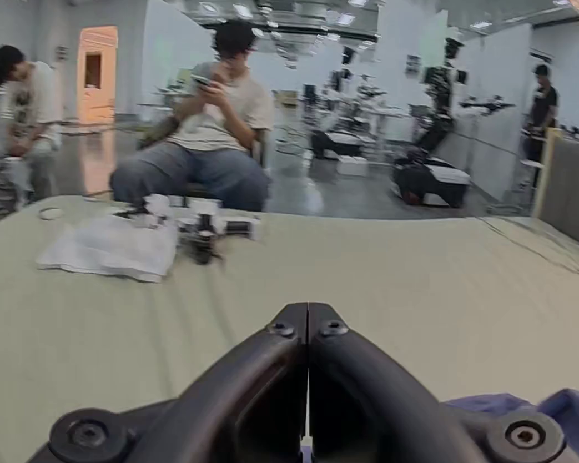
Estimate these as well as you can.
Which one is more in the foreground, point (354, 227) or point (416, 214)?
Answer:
point (354, 227)
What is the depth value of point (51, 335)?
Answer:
I'd say 435mm.
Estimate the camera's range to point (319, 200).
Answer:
Close to 2721mm.
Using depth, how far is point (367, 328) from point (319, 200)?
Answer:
Approximately 2213mm.
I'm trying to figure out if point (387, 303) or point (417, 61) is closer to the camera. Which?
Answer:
Point (387, 303) is closest.
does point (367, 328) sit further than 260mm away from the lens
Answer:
Yes.
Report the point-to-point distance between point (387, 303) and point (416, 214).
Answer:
The distance is about 2032mm.
